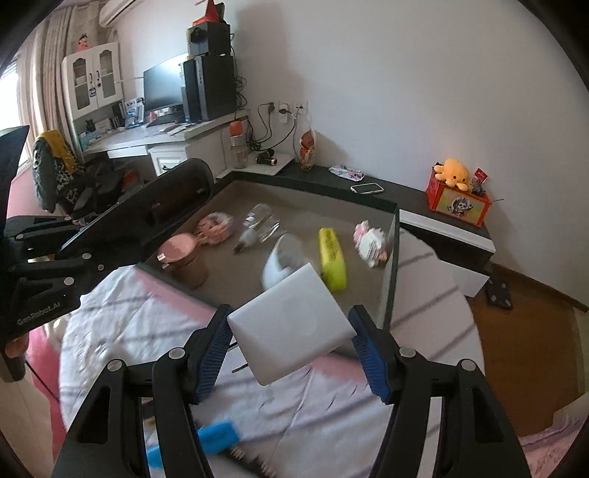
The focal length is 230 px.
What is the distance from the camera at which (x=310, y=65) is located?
87.0 centimetres

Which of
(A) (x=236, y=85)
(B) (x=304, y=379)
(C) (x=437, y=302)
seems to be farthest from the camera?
(A) (x=236, y=85)

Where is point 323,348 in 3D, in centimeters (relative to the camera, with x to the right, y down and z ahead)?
(1.4, 3.9, 8.5)

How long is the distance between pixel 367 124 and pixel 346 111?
12.3cm

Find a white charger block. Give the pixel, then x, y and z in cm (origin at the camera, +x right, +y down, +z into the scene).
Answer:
(290, 324), at (0.0, 3.0, 9.1)

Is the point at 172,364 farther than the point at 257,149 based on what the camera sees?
No

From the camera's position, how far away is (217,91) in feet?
2.989

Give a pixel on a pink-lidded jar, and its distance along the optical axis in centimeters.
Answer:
(183,257), 22.3 centimeters

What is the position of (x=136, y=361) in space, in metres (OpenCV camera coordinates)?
(-0.166, 0.118, 0.183)

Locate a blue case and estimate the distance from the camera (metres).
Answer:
(213, 438), 0.124 metres

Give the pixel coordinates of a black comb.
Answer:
[253,463]

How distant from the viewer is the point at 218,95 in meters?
0.930

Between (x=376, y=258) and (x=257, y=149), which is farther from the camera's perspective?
(x=257, y=149)

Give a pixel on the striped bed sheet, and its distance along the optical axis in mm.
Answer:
(147, 331), 211 mm

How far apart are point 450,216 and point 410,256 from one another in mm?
895

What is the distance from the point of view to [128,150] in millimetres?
976

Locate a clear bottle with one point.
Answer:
(259,224)

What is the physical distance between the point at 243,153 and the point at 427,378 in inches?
47.93

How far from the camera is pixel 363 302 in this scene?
0.784ft

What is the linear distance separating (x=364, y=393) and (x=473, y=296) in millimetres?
1210

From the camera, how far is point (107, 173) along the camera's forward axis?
1412 millimetres

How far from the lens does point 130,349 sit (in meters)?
0.192

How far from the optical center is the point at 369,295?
0.803ft
